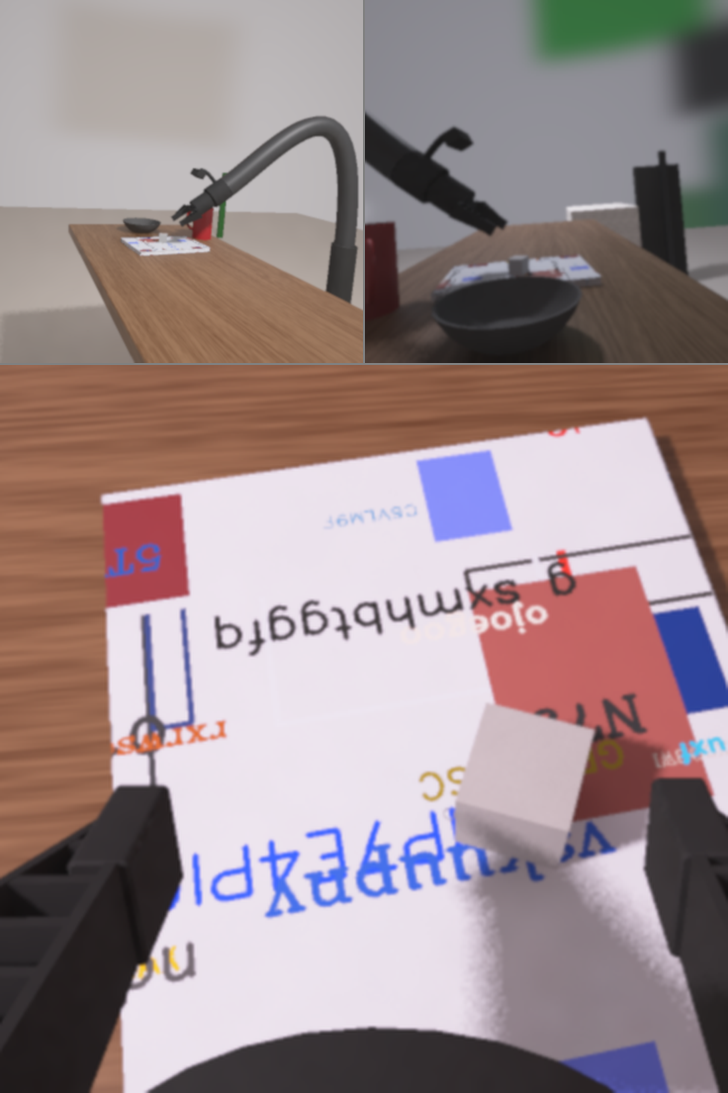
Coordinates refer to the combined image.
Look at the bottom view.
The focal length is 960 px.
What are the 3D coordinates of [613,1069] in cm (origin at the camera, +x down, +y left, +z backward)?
(7.2, -5.3, -19.8)

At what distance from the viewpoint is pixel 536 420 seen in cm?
29.7

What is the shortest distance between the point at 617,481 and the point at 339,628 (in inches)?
3.66

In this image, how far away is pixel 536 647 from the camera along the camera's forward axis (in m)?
0.25

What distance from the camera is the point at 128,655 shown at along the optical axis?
256 mm

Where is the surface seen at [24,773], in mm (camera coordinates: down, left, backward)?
(12, 86, -255)

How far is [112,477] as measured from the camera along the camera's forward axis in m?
0.30

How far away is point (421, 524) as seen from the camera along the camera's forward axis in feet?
0.88

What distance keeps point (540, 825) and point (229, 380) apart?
0.19m

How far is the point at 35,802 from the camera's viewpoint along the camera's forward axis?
25.1 cm

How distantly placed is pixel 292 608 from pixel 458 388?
10.3 centimetres

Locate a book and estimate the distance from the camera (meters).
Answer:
(360,724), 0.241 meters

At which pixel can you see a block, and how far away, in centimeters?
[520, 784], 20.3 centimeters

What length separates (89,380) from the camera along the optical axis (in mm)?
318

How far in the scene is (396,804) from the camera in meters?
0.23
